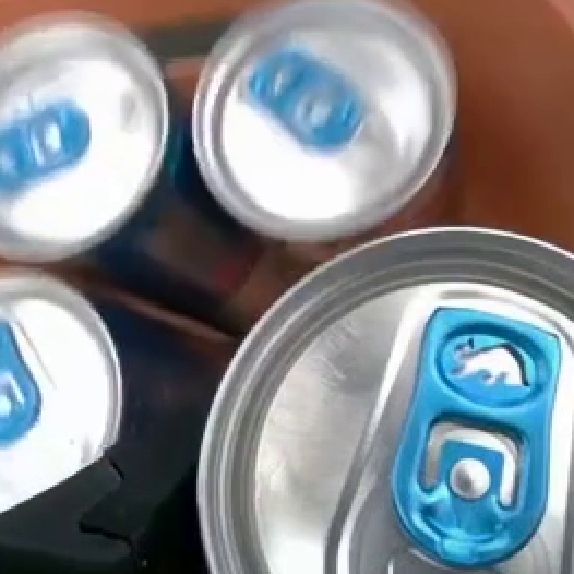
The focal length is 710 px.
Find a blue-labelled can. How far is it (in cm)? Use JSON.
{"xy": [66, 173], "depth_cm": 14.8}
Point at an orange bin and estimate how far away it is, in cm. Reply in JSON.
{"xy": [546, 162], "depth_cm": 19.3}
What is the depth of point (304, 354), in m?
0.071
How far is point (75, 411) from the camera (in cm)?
13.6
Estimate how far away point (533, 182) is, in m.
0.205
